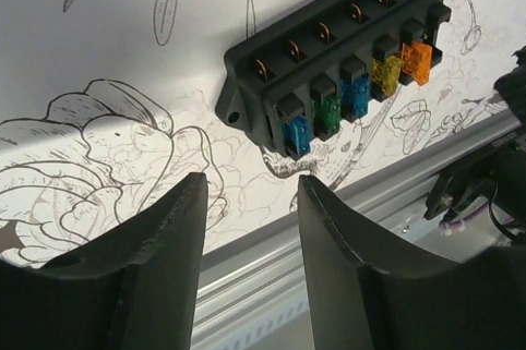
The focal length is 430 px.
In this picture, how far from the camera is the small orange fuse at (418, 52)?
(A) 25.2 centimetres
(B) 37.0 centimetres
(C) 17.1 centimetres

C

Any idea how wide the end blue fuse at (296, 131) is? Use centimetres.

1.1 centimetres

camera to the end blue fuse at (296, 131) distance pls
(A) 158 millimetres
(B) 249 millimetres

A

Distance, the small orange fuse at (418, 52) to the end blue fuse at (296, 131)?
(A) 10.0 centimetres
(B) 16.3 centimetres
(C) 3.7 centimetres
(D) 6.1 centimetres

D

